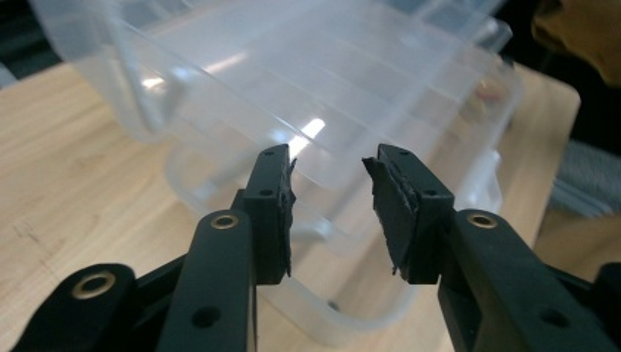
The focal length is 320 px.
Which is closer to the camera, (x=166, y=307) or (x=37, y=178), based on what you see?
(x=166, y=307)

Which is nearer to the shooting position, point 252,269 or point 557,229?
point 252,269

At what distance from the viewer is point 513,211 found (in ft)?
1.138

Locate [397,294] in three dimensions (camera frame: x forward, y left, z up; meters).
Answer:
(0.283, -0.078, -0.105)

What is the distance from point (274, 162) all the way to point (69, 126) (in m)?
0.377

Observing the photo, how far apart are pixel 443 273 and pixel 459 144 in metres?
0.360

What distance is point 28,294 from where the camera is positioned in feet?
0.845

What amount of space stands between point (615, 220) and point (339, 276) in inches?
11.78

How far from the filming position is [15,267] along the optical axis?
269mm

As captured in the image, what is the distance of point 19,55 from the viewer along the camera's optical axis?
1408 mm

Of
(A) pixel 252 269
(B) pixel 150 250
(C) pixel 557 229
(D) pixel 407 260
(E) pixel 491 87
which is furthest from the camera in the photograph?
(E) pixel 491 87

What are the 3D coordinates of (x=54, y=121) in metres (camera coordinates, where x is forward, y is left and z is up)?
(0.367, 0.298, 0.064)

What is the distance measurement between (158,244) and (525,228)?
371 millimetres

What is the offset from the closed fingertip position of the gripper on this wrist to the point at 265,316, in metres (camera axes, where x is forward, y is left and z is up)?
(0.155, 0.042, -0.120)

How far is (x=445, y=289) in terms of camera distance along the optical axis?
0.078 metres

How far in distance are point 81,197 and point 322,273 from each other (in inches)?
9.81

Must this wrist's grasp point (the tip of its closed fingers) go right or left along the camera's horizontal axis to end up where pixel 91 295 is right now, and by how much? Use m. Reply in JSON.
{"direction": "left", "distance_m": 0.044}

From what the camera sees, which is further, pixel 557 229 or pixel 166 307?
pixel 557 229

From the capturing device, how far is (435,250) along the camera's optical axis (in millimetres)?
83

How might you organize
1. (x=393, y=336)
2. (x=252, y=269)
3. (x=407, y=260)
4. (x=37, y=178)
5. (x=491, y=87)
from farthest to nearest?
1. (x=491, y=87)
2. (x=37, y=178)
3. (x=393, y=336)
4. (x=407, y=260)
5. (x=252, y=269)

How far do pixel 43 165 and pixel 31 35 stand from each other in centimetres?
168.9

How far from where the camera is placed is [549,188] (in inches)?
14.63

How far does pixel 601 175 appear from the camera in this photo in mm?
1345

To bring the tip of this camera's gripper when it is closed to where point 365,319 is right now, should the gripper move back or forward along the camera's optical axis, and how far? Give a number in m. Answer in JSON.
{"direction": "forward", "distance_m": 0.160}

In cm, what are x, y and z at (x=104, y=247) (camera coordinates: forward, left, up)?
(28.5, 18.6, -6.4)

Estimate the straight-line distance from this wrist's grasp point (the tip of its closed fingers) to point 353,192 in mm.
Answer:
239

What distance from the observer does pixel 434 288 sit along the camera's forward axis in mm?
288
